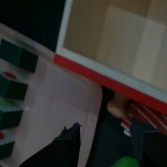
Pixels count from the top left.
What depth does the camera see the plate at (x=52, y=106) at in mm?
261
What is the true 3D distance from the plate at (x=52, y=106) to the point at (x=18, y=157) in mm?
84
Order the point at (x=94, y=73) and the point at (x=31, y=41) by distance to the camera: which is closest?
point at (x=94, y=73)
